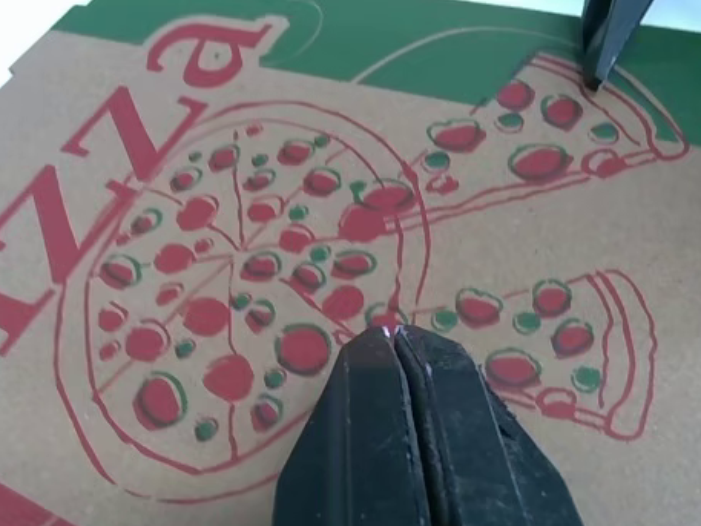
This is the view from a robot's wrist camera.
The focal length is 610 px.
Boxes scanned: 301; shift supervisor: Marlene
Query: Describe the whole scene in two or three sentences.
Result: A brown cardboard surface, probably a pizza box, fills most of the view and is printed in red and green with a round sliced pizza and two separate slices. Large red letters run along the left side, and a green band crosses the top. Dark gripper fingers reach in from the bottom, and another dark object pokes in at the top right.
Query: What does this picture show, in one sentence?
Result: It shows a close-up of brown cardboard printed with red and green pizza drawings, with a dark gripper in front of it.
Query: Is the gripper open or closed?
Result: It looks closed.
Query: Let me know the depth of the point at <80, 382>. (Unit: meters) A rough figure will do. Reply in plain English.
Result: That's 0.11 meters.
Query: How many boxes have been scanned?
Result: A total of 301 boxes have been scanned.
